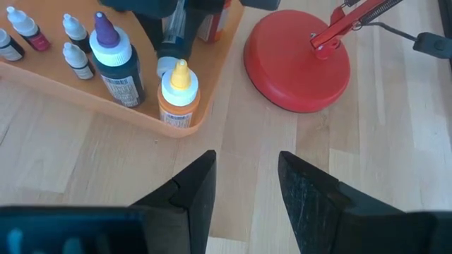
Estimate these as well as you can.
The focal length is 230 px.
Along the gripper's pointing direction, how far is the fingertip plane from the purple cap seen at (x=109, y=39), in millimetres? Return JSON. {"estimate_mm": 77}
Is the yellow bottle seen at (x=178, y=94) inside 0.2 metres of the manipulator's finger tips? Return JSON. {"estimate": true}
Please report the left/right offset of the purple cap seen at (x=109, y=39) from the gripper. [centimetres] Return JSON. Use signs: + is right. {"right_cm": -9}
